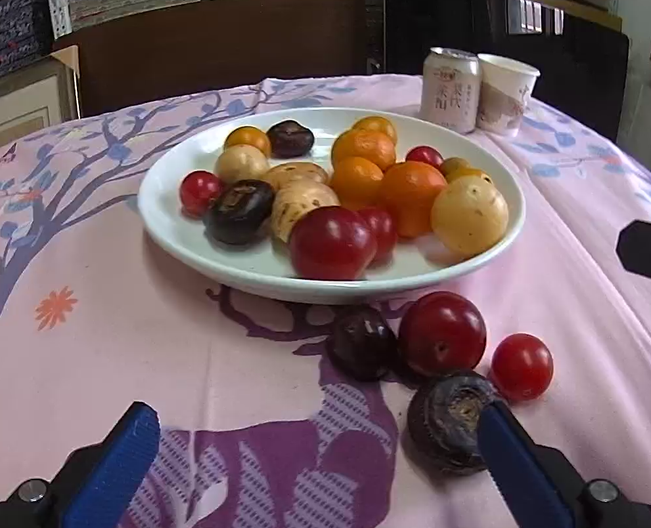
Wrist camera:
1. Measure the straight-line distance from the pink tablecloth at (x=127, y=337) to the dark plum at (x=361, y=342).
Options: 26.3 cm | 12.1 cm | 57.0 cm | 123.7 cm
12.1 cm
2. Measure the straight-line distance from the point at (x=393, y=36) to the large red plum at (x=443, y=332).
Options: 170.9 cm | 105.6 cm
105.6 cm
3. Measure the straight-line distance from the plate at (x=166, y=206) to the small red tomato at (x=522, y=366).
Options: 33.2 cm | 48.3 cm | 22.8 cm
22.8 cm
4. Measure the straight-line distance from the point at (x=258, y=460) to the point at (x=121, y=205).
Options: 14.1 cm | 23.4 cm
23.4 cm
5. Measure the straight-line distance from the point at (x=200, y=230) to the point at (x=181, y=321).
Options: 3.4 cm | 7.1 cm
7.1 cm
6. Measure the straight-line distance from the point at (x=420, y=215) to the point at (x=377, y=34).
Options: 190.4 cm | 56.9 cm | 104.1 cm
104.1 cm
